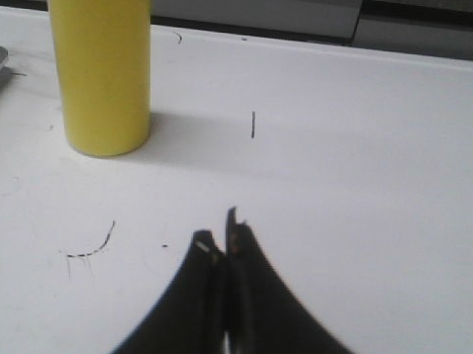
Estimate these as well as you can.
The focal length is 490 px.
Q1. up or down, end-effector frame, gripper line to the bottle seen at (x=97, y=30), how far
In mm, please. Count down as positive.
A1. -27

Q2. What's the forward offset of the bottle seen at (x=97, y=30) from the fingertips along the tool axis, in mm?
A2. 190

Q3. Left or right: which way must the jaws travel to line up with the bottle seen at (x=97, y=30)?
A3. left

